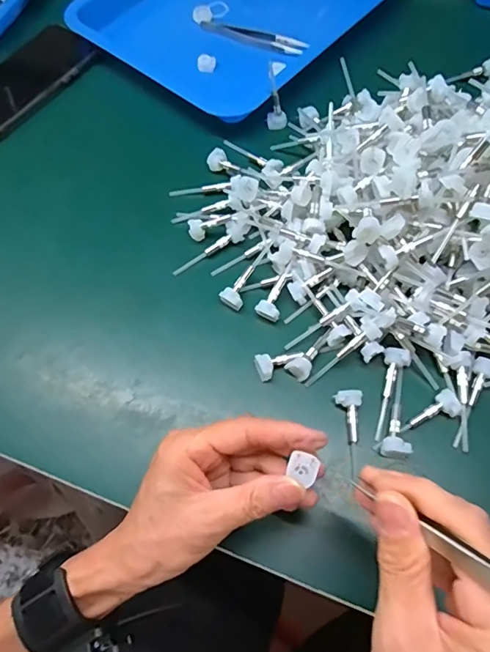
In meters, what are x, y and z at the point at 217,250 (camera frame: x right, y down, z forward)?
(-0.023, -0.064, 0.409)

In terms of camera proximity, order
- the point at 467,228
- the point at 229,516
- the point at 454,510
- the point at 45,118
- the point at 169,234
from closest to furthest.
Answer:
the point at 454,510, the point at 229,516, the point at 467,228, the point at 169,234, the point at 45,118

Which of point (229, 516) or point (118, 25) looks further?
point (118, 25)

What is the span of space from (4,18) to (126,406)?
472mm

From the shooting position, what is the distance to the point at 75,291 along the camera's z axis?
40.1cm

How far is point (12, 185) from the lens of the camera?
1.480 feet

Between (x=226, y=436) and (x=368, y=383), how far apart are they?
128 mm

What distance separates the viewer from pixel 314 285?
1.244 ft

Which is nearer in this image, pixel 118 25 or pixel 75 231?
pixel 75 231

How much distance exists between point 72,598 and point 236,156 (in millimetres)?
373

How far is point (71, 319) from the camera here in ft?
1.283

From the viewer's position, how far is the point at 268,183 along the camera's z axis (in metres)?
0.416

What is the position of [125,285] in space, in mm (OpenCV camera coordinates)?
(-98, -34, 403)

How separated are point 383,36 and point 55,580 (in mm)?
585

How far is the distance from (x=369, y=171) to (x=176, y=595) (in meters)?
0.409

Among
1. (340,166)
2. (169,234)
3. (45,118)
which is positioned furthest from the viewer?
(45,118)

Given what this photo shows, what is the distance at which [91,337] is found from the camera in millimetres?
382

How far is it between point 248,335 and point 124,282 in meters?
0.114

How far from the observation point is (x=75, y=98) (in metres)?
0.511

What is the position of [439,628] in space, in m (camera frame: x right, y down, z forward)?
(0.077, 0.119, 0.192)

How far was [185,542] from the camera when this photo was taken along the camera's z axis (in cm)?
26.3

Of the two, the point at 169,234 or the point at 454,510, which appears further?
the point at 169,234

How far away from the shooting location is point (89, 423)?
1.160 feet
